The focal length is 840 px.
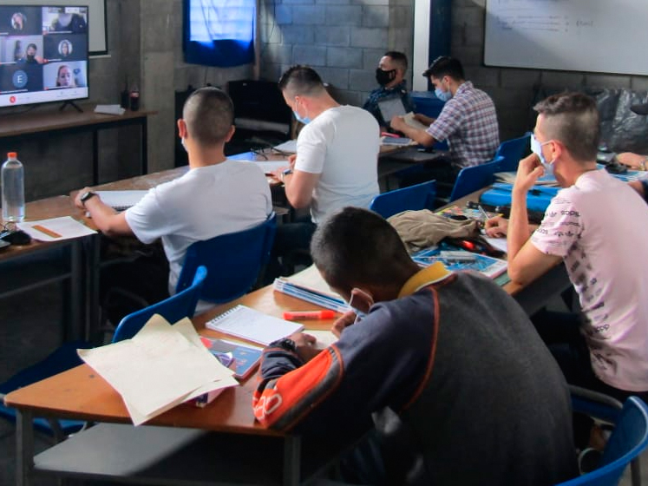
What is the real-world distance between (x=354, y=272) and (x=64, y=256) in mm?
1899

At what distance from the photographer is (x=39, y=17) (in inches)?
228

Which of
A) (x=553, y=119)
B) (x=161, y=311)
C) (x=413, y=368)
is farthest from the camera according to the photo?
(x=553, y=119)

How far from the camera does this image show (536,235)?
8.09ft

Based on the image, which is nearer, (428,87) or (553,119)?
(553,119)

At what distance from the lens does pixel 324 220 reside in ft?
6.10

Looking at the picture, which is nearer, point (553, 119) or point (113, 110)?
point (553, 119)

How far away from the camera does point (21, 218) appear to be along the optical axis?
11.0ft

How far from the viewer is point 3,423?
3.20 metres

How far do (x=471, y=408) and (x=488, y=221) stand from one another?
1707 mm

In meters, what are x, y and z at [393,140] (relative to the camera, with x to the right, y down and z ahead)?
(0.44, -0.66, 5.35)

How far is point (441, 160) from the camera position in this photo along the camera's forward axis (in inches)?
210

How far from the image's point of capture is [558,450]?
5.45ft

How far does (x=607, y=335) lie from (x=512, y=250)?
0.42 meters

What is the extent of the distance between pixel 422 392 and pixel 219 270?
143cm

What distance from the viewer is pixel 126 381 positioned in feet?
5.96

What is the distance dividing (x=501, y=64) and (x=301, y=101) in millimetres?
3890

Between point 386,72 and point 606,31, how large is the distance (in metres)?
1.93

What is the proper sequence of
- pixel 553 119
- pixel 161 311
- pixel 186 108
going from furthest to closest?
1. pixel 186 108
2. pixel 553 119
3. pixel 161 311

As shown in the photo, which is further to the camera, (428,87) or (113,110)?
(428,87)

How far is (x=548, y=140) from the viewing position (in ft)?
8.43

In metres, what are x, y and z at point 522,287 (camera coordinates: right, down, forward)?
(0.61, 0.14, 2.59)

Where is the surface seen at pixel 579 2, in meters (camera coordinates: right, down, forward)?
(2.08, -1.97, 6.84)
